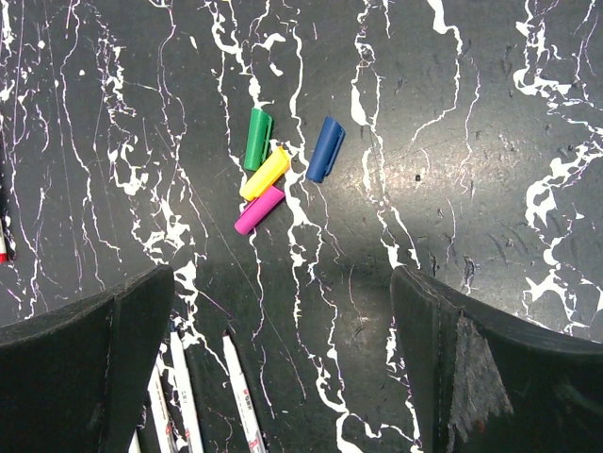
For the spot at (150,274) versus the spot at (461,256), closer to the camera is the spot at (150,274).
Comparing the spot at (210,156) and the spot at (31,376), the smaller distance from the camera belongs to the spot at (31,376).
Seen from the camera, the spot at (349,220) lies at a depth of 24.9 cm.
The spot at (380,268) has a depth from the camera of 24.5 cm.
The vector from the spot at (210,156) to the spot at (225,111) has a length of 3.4 cm.
